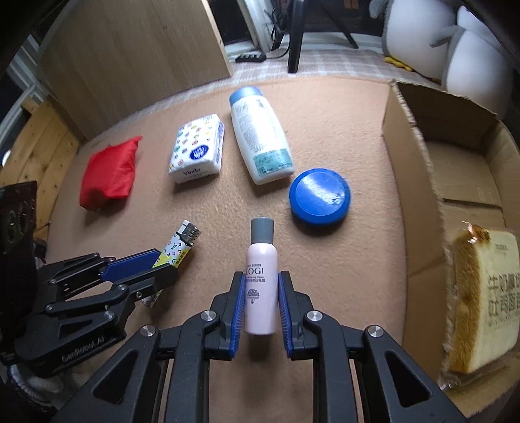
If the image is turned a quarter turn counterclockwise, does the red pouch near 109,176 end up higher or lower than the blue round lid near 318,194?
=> Lower.
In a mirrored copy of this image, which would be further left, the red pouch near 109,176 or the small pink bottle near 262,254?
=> The small pink bottle.
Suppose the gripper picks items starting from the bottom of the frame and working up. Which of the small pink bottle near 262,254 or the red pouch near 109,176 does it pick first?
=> The small pink bottle.
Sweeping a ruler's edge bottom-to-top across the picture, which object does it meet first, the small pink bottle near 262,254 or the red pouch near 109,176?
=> The small pink bottle.
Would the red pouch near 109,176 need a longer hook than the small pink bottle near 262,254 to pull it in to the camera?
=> Yes.
